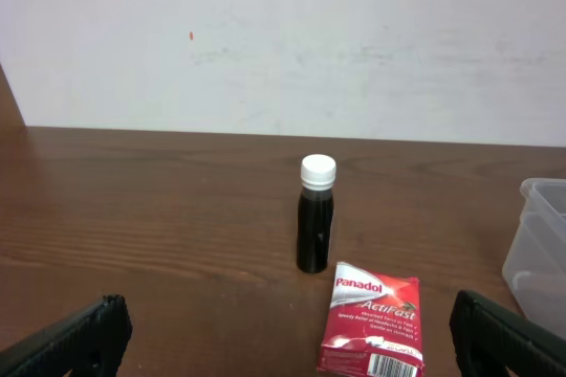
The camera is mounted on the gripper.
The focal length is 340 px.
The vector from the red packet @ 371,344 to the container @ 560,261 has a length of 15.5 cm.
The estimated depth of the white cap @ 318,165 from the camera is 28.7 cm.
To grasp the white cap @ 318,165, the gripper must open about 2.8 cm.
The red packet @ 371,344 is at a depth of 23.2 cm.
